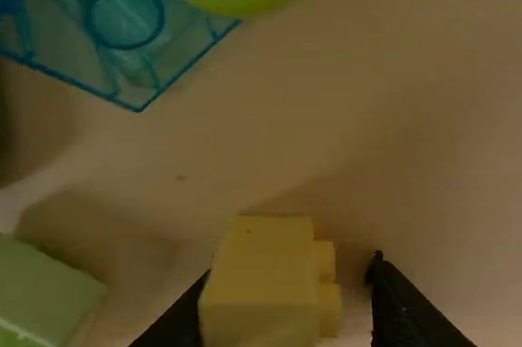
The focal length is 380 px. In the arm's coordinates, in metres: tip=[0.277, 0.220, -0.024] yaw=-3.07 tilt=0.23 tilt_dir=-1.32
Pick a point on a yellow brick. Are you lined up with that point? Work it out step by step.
Yellow brick: pixel (261, 295)
Spot straight below the gripper: (300, 278)
Gap right in the image ≈ -0.006 m
Gap up in the image ≈ 0.017 m (as if seen from straight overhead; perspective puts the point's pixel below the landing spot)
Image right, in the arm's axes = (cos(yaw), sin(yaw)) = (cos(-3.07), sin(-3.07)) = (-0.997, -0.072)
Image up, in the arm's axes = (-sin(yaw), cos(yaw)) = (0.072, -0.997)
Move = gap right * image right + gap up * image up = -0.006 * (-0.997, -0.072) + 0.017 * (0.072, -0.997) = (0.007, -0.017) m
Goal = tip + move = (0.277, 0.220) + (0.007, -0.017) = (0.284, 0.203) m
Length of the move = sqrt(0.007^2 + (-0.017)^2) = 0.018 m
Lined up (within 0.02 m)? 0.018 < 0.02, so yes
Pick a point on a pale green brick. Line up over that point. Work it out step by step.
Pale green brick: pixel (34, 295)
Spot straight below the gripper: (300, 278)
Gap right in the image ≈ -0.059 m
Gap up in the image ≈ 0.004 m
Image right, in the arm's axes = (cos(yaw), sin(yaw)) = (cos(-3.07), sin(-3.07)) = (-0.997, -0.072)
Image up, in the arm's axes = (-sin(yaw), cos(yaw)) = (0.072, -0.997)
Move = gap right * image right + gap up * image up = -0.059 * (-0.997, -0.072) + 0.004 * (0.072, -0.997) = (0.059, 0.000) m
Goal = tip + move = (0.277, 0.220) + (0.059, 0.000) = (0.336, 0.220) m
Length of the move = sqrt(0.059^2 + 0.000^2) = 0.059 m
Lined up before moving (within 0.02 m)? 0.059 >= 0.02, so no
